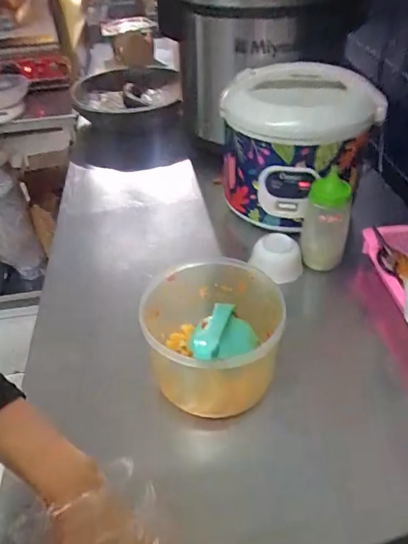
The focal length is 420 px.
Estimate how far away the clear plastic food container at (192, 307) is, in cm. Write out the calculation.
Endpoints: (215, 259), (215, 418)
Physical size: about 20.2 cm
Apparent size = 418 - 259 = 159 px
Distance from the camera = focal length * physical size / apparent size = 420 * 20.2 / 159 = 53.4 cm
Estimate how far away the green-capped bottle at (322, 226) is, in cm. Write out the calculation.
Endpoints: (336, 170), (316, 271)
Physical size: about 16.5 cm
Apparent size = sqrt((336 - 316)^2 + (271 - 170)^2) = 103 px
Distance from the camera = focal length * physical size / apparent size = 420 * 16.5 / 103 = 67.3 cm
